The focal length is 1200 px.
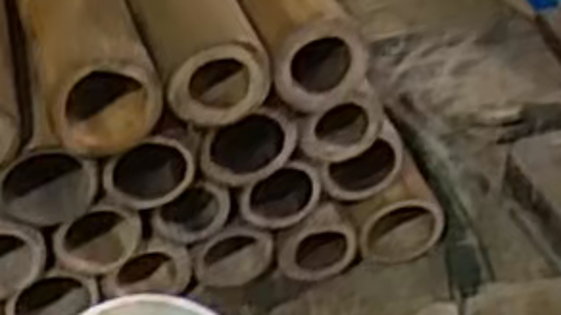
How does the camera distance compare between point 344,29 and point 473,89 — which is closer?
point 344,29

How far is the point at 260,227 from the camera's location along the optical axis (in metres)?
0.712

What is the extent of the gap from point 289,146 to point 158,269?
0.391 ft

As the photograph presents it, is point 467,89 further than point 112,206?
Yes

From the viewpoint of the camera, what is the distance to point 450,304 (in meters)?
0.722

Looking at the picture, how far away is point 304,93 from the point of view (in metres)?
0.645

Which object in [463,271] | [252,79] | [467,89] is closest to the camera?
[252,79]

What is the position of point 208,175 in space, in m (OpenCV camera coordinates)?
(-0.040, 0.010, 0.662)

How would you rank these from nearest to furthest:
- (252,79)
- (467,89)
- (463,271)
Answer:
1. (252,79)
2. (463,271)
3. (467,89)

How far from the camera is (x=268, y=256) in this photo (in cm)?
72.8

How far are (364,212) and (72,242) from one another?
18.0 centimetres

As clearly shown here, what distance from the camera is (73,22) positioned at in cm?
60.7

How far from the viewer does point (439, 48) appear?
0.931 metres

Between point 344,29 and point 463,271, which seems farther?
point 463,271

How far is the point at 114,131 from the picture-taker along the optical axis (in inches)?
24.07

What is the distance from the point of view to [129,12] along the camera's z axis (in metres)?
0.619

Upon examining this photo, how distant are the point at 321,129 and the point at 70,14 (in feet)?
0.516

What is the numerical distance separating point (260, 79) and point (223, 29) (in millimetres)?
33

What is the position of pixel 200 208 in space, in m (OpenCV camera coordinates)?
(-0.047, 0.030, 0.708)

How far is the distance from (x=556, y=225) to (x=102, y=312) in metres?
0.300

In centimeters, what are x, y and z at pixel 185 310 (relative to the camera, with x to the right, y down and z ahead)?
(-4.5, 7.2, 56.6)

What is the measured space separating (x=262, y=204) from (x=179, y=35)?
15.3 centimetres

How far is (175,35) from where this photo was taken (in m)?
0.598
